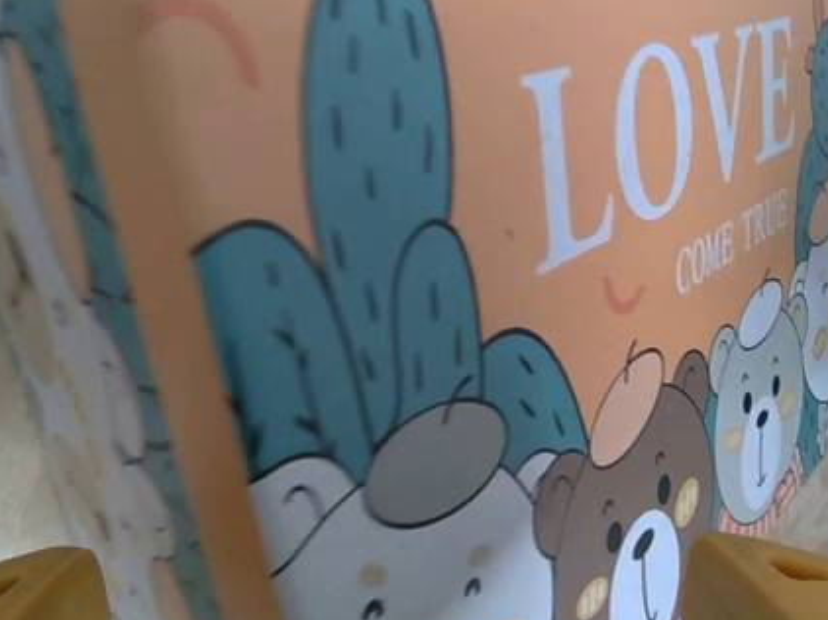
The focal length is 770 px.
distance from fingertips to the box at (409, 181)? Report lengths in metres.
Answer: Looks like 0.05 metres.
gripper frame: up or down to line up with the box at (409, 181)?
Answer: The gripper should go up.
